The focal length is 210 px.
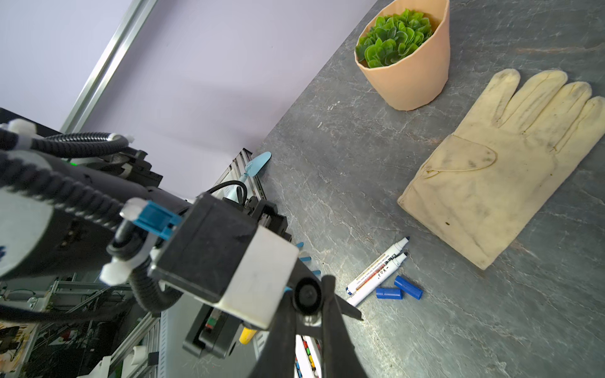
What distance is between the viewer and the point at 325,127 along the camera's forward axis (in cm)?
52.5

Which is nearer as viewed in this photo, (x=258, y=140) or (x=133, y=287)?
(x=133, y=287)

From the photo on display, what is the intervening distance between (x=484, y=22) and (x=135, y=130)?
823 mm

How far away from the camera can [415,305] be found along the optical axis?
0.934 feet

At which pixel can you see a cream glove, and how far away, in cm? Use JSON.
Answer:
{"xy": [497, 170], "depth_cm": 27.8}

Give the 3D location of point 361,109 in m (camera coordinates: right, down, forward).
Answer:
(0.123, -0.150, 0.472)

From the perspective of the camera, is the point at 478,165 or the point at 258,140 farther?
the point at 258,140

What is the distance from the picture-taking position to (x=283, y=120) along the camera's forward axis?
2.151ft

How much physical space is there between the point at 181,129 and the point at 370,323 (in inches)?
25.92

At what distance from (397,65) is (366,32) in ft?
0.360

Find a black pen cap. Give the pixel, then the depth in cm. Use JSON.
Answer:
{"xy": [307, 296], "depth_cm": 8.6}

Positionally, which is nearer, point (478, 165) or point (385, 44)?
point (478, 165)

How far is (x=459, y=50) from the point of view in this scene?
14.91 inches

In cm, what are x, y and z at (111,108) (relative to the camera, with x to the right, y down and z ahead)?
(-49.3, -17.4, 53.5)

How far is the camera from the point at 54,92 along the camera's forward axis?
0.472 m

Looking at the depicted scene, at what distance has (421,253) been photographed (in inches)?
11.89

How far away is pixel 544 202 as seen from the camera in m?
0.244

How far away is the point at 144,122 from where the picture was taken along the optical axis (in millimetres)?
582

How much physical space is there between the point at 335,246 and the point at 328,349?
0.337m

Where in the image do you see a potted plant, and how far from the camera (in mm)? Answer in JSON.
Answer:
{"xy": [406, 59], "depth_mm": 290}
